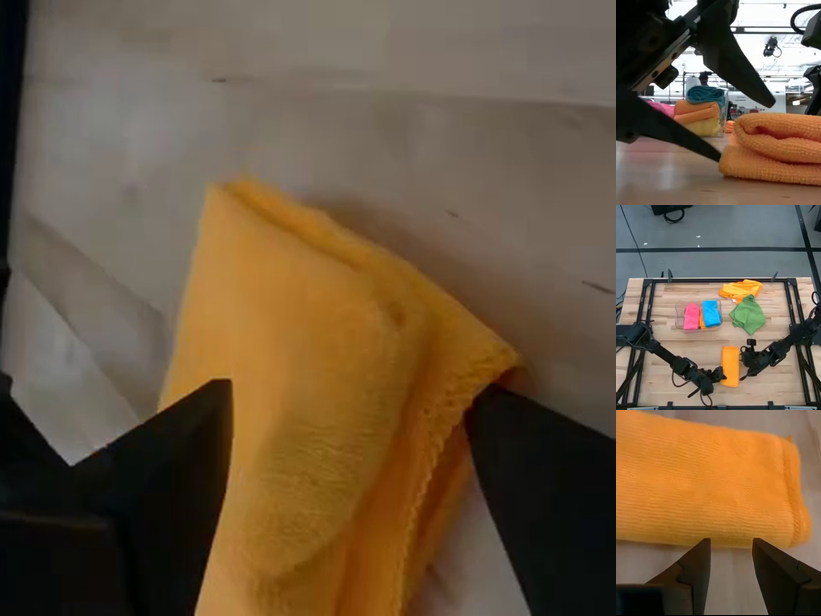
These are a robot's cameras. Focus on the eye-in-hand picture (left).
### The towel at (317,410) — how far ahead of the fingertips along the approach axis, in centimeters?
0.7 cm more.

